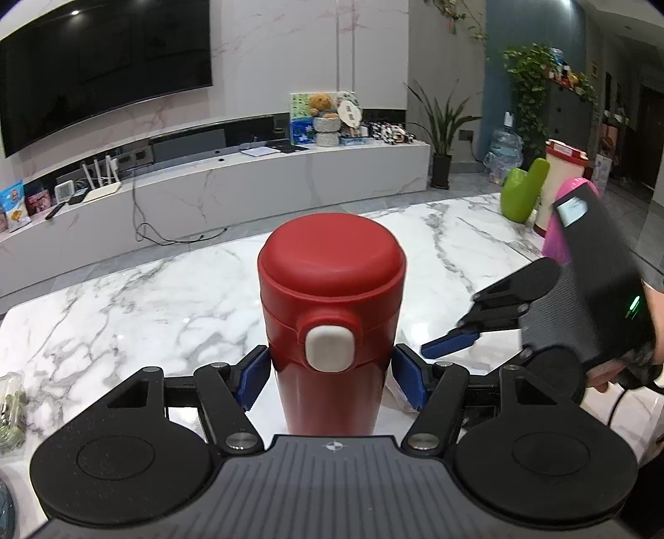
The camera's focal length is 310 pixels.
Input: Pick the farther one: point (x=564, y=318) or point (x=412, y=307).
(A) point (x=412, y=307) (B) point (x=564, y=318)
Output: (A) point (x=412, y=307)
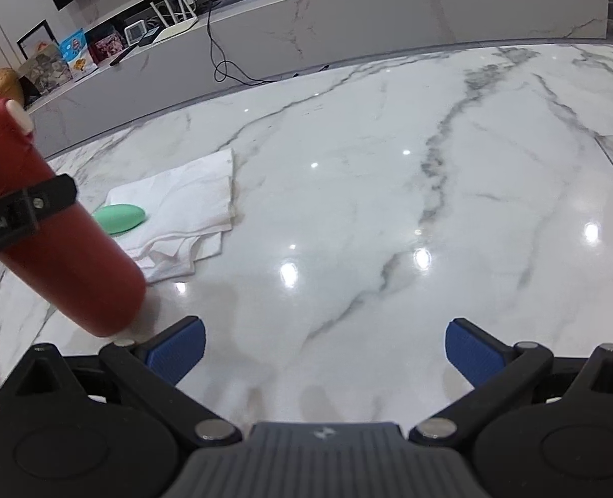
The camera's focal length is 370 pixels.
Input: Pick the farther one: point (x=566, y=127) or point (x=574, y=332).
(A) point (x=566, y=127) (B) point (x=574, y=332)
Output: (A) point (x=566, y=127)
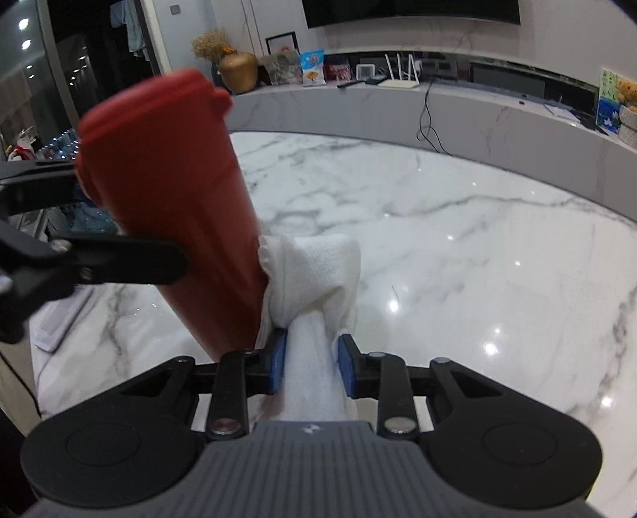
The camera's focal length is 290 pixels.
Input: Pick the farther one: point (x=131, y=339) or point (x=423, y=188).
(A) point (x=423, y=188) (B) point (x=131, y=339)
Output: (A) point (x=423, y=188)
